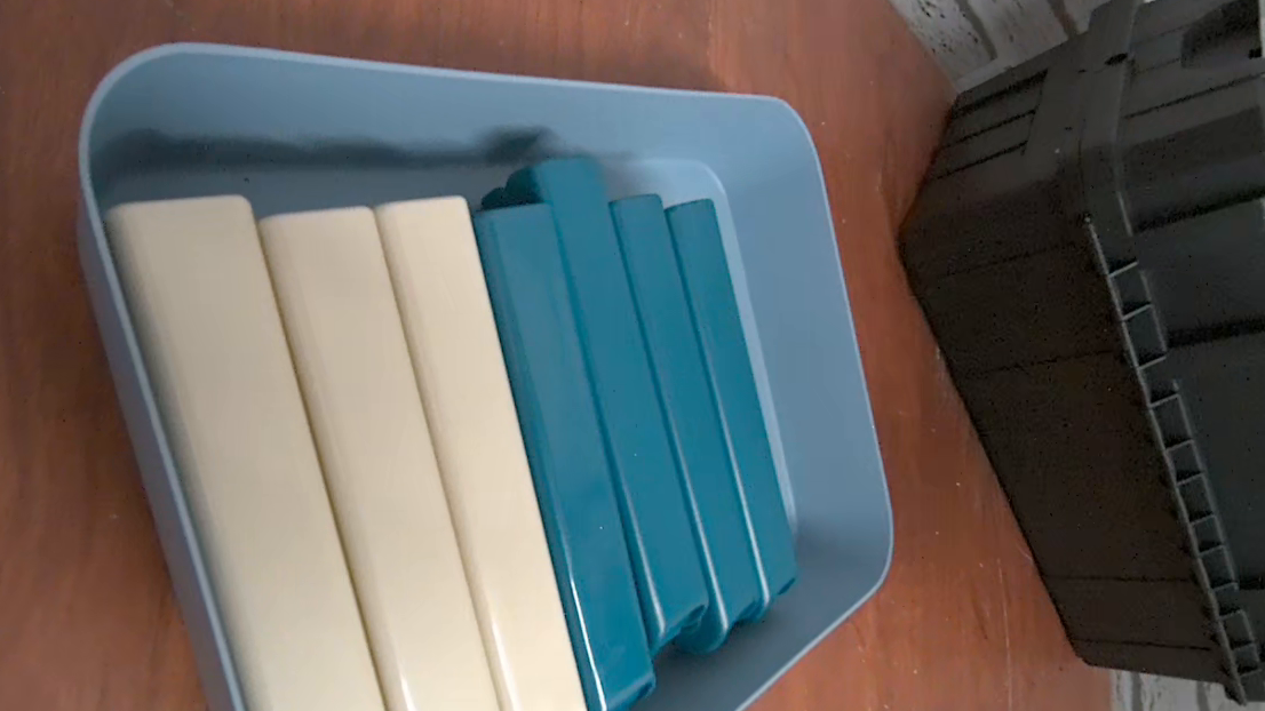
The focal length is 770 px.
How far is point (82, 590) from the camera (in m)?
0.160
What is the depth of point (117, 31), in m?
0.177
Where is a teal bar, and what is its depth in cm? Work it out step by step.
Pixel: (693, 222)
Endpoints: (688, 202), (785, 590)
Size in pixels = √((785 − 688)² + (590 − 202)²) = 400 px
Real size ≈ 13.3 cm
Distance from the camera = focal length × real size ÷ size in pixels = 770 × 13.3 ÷ 400 = 25.6 cm
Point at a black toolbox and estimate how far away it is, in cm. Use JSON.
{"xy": [1135, 284], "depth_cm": 38.8}
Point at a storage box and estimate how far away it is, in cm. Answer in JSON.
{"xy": [296, 132], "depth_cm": 19.5}
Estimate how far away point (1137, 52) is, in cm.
42.5
